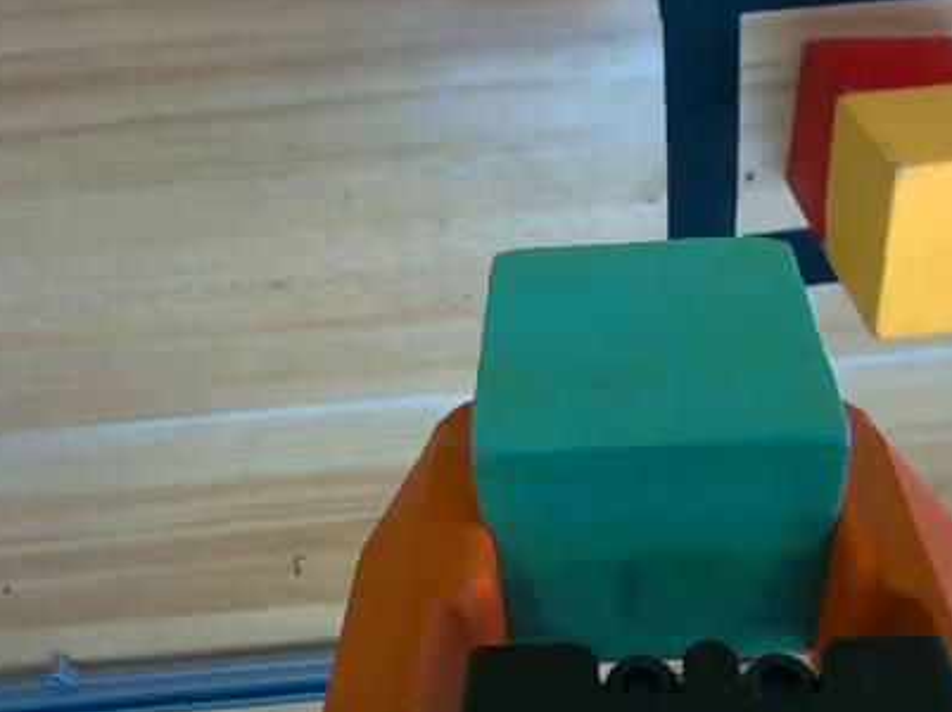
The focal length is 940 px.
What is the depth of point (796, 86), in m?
0.247
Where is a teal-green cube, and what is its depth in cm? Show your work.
Position in the image: (663, 435)
Edges: (473, 455), (847, 442)
Size in pixels = sqrt((847 - 473)^2 + (455 - 442)^2) = 374 px
Actual size ≈ 4.1 cm
Distance = focal length * actual size / size in pixels = 940 * 4.1 / 374 = 10.3 cm
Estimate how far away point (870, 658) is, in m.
0.079
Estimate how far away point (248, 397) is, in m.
0.294
